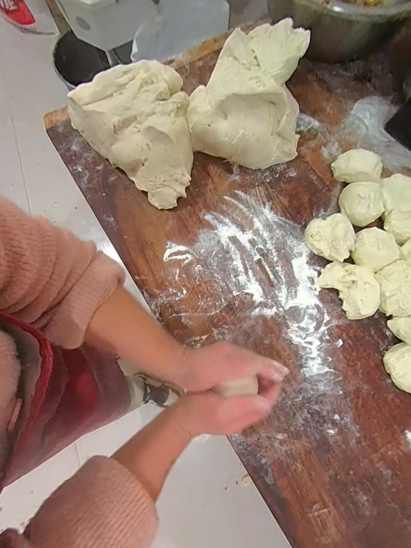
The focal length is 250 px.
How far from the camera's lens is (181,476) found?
1044 mm

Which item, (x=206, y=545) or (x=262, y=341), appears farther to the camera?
(x=206, y=545)

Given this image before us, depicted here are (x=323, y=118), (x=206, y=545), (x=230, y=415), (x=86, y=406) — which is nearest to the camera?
(x=230, y=415)

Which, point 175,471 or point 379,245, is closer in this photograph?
point 379,245

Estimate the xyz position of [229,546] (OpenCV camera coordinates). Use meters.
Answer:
(0.094, 1.091, 0.988)

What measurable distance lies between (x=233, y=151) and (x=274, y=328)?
1.002 feet

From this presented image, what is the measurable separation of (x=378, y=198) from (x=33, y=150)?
1467mm

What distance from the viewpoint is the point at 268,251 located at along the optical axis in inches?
16.75

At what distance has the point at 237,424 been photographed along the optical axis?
29.4cm

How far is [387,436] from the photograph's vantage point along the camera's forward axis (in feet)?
1.197

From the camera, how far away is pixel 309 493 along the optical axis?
34.8 centimetres

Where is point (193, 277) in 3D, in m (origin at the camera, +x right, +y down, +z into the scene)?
(-0.020, 0.005, 0.415)

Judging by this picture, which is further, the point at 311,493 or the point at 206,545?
the point at 206,545

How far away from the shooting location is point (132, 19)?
0.638 metres

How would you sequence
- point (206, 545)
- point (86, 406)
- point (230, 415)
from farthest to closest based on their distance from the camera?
point (206, 545) > point (86, 406) > point (230, 415)

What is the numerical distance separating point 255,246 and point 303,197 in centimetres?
13.0

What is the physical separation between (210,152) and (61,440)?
65.0 centimetres

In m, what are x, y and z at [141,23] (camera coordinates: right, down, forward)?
(-0.169, -0.665, 0.655)

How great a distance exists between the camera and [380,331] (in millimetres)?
399

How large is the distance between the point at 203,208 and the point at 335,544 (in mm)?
525

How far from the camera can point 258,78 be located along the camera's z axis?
13.13 inches

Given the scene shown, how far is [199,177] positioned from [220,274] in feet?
0.598

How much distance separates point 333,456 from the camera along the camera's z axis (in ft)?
1.178
